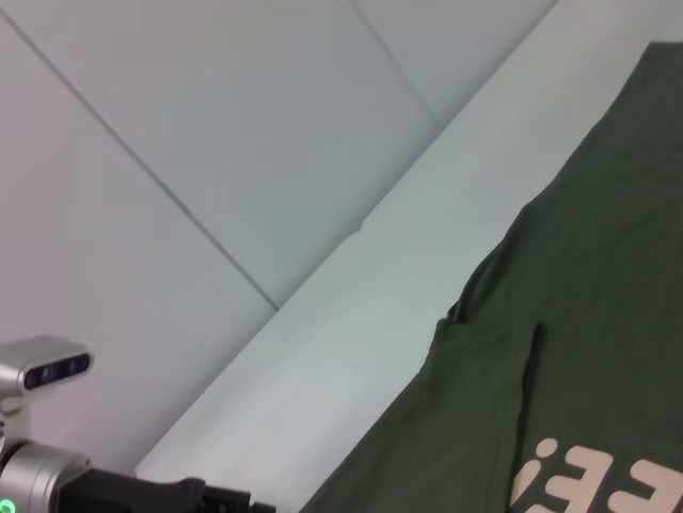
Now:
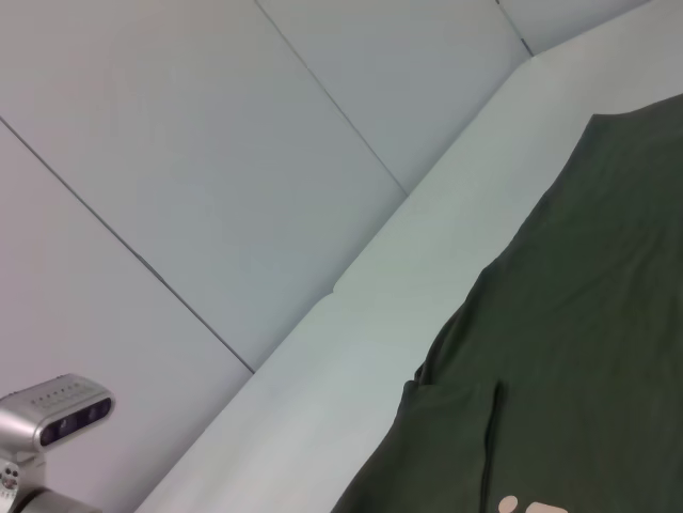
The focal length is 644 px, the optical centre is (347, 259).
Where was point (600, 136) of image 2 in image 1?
[656, 65]
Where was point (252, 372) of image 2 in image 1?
[275, 309]
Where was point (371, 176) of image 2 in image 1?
[405, 108]
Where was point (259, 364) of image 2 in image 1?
[283, 302]
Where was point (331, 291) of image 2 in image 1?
[359, 227]
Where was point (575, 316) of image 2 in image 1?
[625, 256]
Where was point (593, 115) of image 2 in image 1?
[650, 43]
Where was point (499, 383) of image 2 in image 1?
[539, 325]
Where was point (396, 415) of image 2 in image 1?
[428, 352]
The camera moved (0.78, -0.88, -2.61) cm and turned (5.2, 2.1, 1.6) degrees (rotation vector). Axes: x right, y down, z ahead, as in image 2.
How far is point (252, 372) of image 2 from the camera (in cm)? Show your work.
Match in image 1: (275, 309)
Lens distortion: small
Without the rotation = (275, 309) rotated by (-5.2, -2.1, -1.6) degrees = (252, 371)
Shift in y = 371 - 372 = -1 px, too small to triangulate
Depth by eye ≈ 92.2 cm
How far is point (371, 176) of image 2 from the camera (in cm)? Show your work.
Match in image 1: (405, 108)
Lens distortion: small
Without the rotation = (405, 108) rotated by (-5.2, -2.1, -1.6) degrees = (377, 168)
Shift in y = 168 - 176 = -8 px, too small to triangulate
Depth by eye ≈ 103.6 cm
